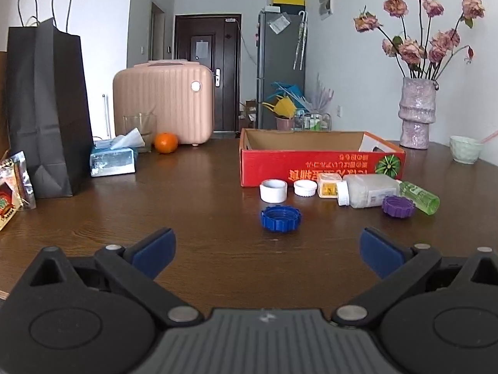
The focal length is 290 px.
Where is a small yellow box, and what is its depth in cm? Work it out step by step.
Position in the image: (328, 189)
Edges: (328, 198), (329, 173)
Apparent size = √((329 - 328)² + (198 - 173)²) = 25 px
Physical size ≈ 4.4 cm
Depth = focal length × physical size / apparent size = 290 × 4.4 / 25 = 51.0 cm
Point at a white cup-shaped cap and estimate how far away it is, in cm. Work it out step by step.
Position in the image: (273, 191)
Edges: (260, 191), (287, 191)
Apparent size = 287 - 260 = 27 px
Physical size ≈ 4.4 cm
Depth = focal length × physical size / apparent size = 290 × 4.4 / 27 = 47.3 cm
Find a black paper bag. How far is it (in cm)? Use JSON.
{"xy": [47, 104], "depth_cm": 38.7}
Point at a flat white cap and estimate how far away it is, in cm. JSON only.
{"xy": [305, 187], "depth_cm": 49.9}
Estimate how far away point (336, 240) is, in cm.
35.1
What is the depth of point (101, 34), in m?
2.467
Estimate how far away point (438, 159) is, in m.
0.766
